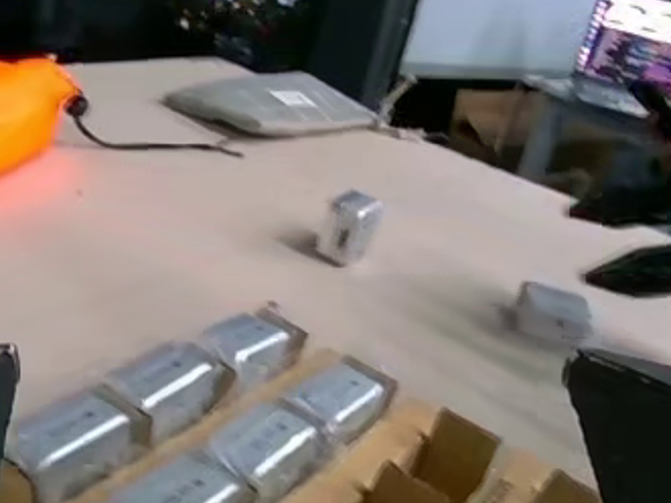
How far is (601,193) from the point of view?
0.502 meters

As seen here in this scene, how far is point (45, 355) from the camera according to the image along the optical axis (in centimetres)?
34.8

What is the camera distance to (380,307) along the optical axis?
486 millimetres

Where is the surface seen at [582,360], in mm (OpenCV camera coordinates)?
(31, 14, 107)

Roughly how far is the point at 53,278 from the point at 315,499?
223 millimetres

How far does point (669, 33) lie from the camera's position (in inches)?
65.45

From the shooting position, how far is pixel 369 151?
0.805 m

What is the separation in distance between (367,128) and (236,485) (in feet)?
2.219

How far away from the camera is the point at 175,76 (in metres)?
0.870

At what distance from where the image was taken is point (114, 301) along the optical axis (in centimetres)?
40.9

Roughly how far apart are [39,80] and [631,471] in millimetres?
520

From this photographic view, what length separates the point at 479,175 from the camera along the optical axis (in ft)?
2.697

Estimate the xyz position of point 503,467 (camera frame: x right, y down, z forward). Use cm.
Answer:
(6.0, 7.9, 29.9)

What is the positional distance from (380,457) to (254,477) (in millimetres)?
63

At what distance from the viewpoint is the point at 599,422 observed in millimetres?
102

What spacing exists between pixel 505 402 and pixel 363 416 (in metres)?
0.149

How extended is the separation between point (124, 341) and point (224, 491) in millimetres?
168

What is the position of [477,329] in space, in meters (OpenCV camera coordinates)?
(0.082, 0.047, 0.493)
